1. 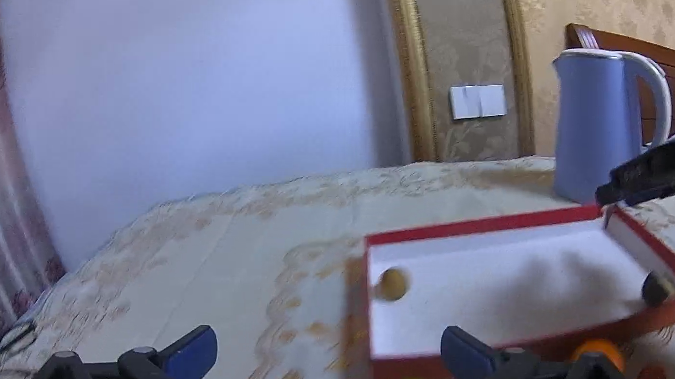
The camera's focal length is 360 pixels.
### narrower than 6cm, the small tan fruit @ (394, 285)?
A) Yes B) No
A

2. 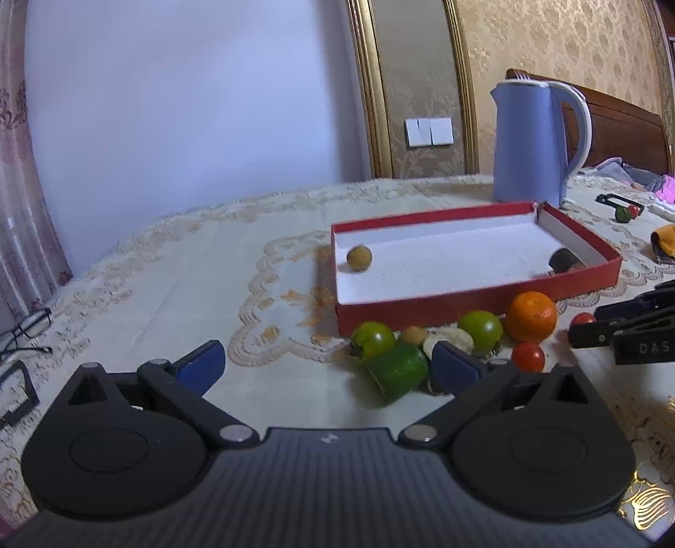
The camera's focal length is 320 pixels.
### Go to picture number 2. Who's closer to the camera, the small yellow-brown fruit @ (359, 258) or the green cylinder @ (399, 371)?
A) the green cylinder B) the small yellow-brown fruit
A

